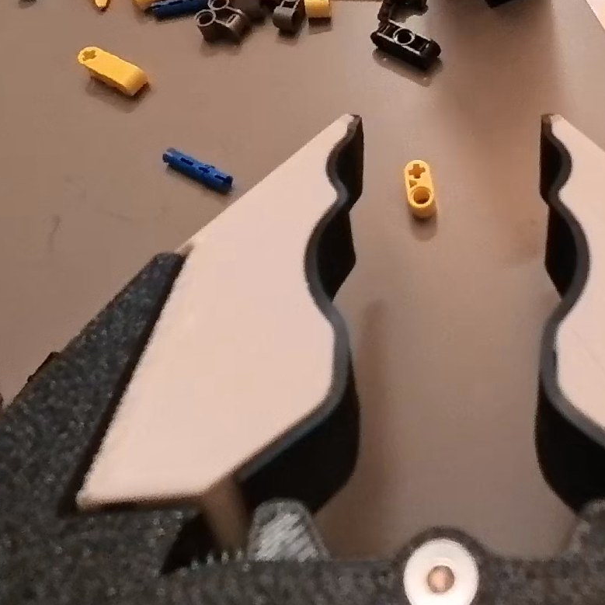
Question: Need depth of point (x=479, y=30) from the camera. Tell me briefly.
Answer: About 192 mm.

Question: Work out how much farther point (x=259, y=245) lies from the camera than point (x=285, y=465) does. Tell me briefly.
Answer: By about 27 mm.

Question: From this vantage point, how far off is the blue pin located at (x=196, y=168)? Tell me briefly.
Answer: It's roughly 198 mm from the lens.

Question: Hey, which is nearer the camera, point (x=527, y=301) or point (x=180, y=164)? Tell me briefly.
Answer: point (x=527, y=301)

Question: For this image, is point (x=390, y=81) less than 500 mm away from the camera? Return a boolean.
Answer: true

